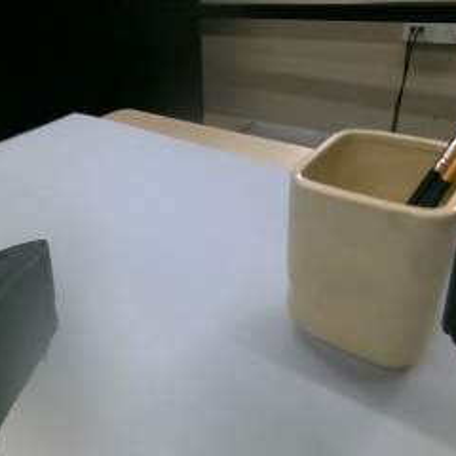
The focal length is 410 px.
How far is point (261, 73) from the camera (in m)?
1.605
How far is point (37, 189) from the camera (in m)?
0.472
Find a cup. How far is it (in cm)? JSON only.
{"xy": [375, 251], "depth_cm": 19.4}
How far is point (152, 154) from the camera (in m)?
0.519
